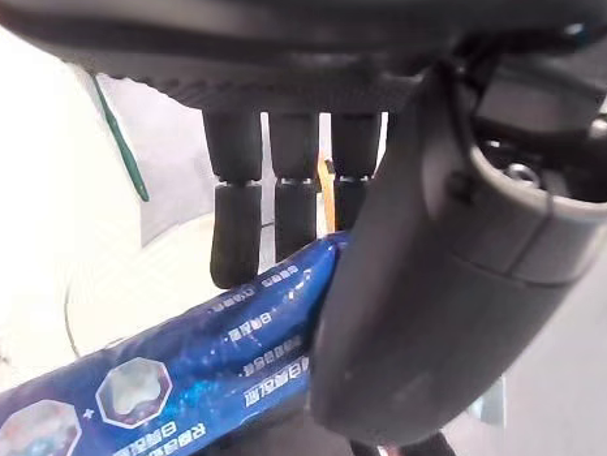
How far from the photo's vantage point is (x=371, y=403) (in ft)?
0.256

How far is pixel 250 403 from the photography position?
0.100m

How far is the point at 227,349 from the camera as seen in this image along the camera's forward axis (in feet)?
0.311

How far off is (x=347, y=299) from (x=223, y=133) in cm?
8.0

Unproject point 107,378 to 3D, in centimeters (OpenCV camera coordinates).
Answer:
(-4.1, 3.2, 9.0)

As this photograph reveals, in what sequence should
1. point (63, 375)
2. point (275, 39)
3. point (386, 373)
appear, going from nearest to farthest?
point (275, 39)
point (386, 373)
point (63, 375)

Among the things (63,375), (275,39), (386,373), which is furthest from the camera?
(63,375)

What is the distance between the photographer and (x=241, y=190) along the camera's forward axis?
0.145 meters

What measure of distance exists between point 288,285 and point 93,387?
46 mm

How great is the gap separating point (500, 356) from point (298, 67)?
0.056 m

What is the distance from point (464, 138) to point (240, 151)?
0.097 m

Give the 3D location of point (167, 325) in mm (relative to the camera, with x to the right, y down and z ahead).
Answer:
(-32, 23, 99)

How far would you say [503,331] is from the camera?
5.9cm

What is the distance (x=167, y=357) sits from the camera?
0.302 ft

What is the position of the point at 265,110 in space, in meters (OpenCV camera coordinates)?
(-0.009, -0.029, 0.097)

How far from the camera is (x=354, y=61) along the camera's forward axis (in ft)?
0.169

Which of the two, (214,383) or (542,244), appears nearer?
(542,244)

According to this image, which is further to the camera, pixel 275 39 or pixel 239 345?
pixel 239 345

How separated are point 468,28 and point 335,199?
96mm

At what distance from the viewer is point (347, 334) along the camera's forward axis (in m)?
0.075

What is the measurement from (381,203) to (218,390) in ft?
0.199

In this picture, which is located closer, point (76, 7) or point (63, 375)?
point (76, 7)

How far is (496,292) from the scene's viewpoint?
2.14 inches
